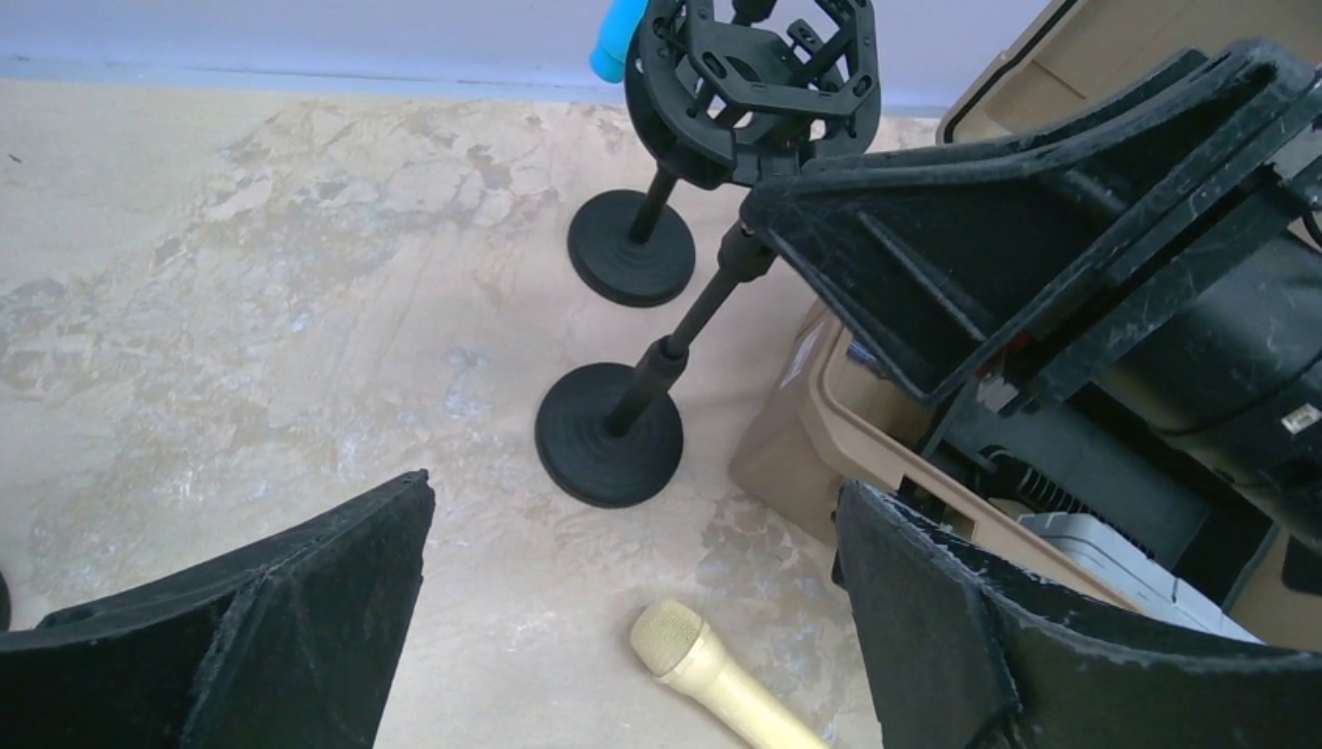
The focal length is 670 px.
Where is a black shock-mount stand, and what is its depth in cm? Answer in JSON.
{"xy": [703, 61], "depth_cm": 24.3}
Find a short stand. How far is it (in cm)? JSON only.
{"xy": [630, 241], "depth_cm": 55.7}
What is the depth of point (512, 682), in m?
0.416
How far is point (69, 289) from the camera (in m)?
0.421
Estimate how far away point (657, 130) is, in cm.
25.8
